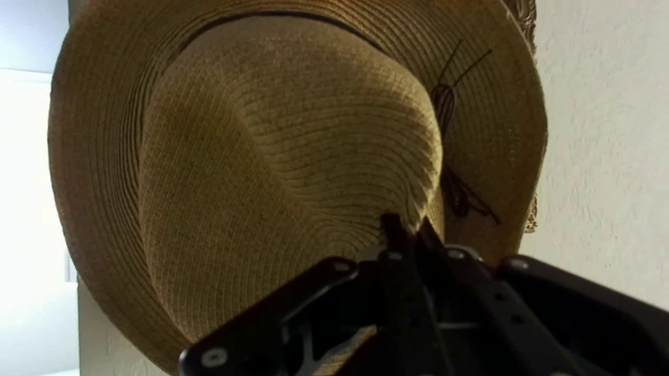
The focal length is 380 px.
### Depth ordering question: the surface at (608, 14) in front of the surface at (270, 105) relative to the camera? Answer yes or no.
no

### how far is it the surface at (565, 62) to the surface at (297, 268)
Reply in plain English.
It's about 49 cm.

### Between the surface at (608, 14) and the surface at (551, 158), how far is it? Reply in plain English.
roughly 21 cm

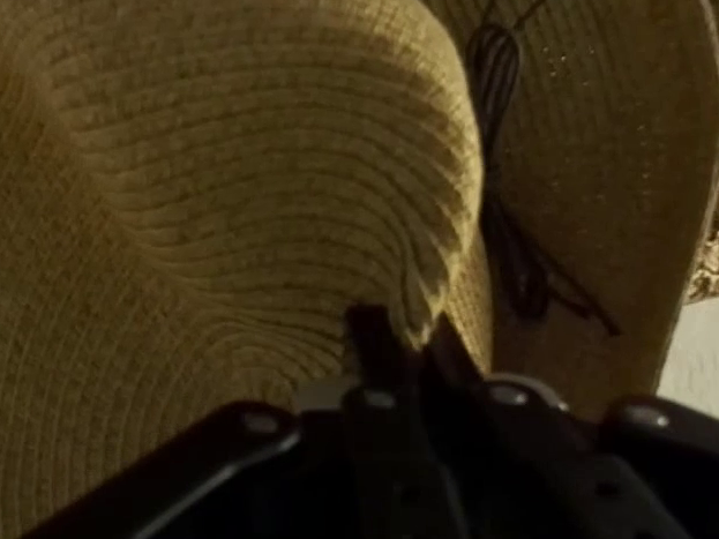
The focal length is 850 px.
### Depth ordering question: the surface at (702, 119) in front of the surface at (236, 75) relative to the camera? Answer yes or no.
no

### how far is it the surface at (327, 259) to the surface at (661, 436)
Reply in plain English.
It's about 7 cm.

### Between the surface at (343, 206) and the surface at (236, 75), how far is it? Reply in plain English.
roughly 3 cm

